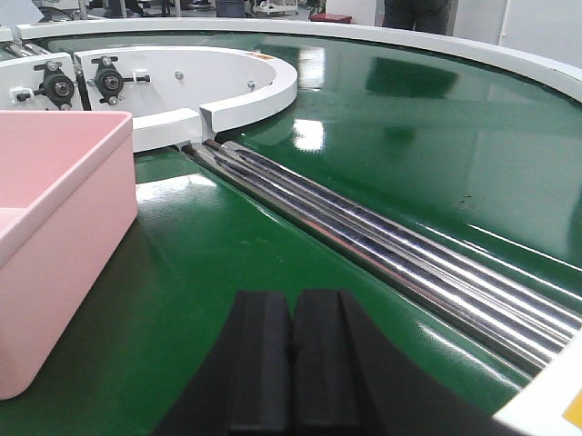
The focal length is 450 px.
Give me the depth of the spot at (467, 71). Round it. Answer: 40 inches
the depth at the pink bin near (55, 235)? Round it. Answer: 11 inches
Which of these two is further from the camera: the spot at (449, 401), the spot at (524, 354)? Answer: the spot at (524, 354)
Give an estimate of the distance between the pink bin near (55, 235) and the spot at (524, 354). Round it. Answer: 12 inches
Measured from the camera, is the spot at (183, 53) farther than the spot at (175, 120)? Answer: yes
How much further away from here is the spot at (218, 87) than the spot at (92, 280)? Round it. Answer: 28 inches
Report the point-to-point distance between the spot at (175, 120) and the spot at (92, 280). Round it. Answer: 12 inches
